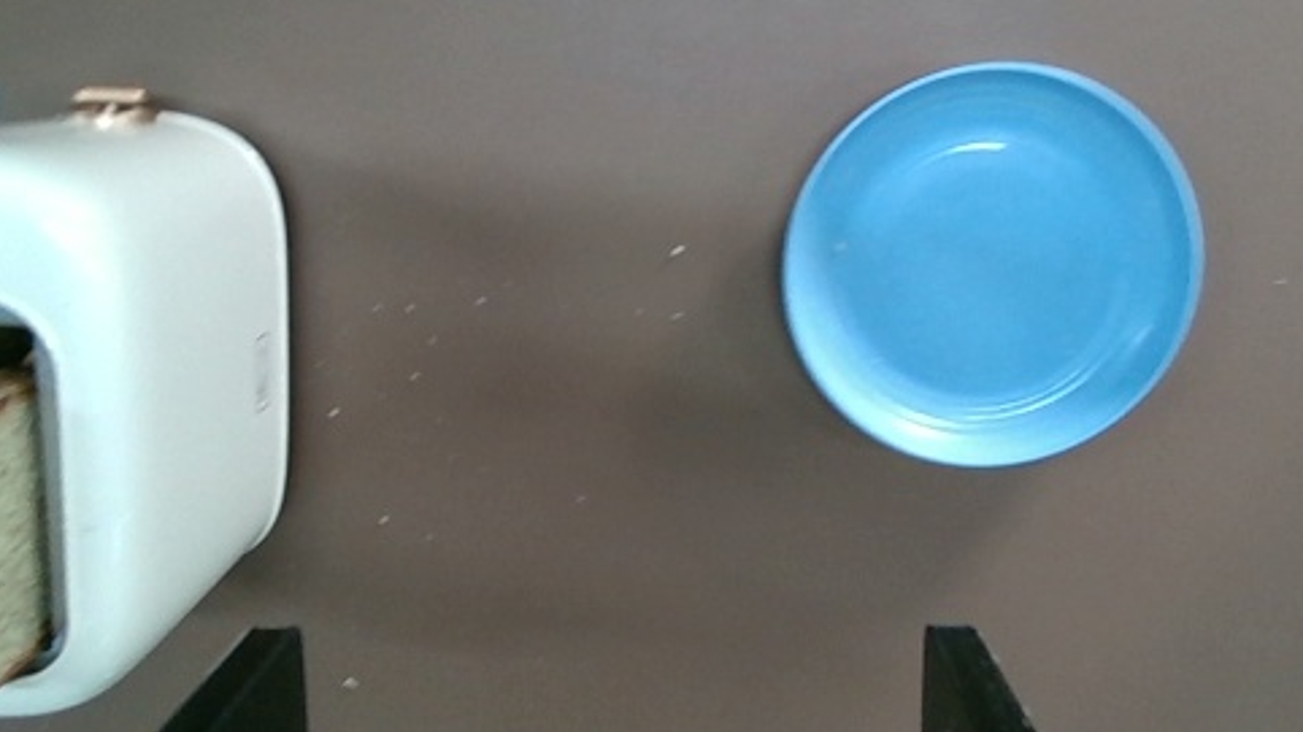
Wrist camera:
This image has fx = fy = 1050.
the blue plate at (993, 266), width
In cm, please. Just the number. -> 20.0
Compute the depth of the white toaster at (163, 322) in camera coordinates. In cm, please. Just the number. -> 40.5
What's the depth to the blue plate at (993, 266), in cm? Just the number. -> 51.9
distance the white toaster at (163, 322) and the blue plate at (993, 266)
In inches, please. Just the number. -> 14.7
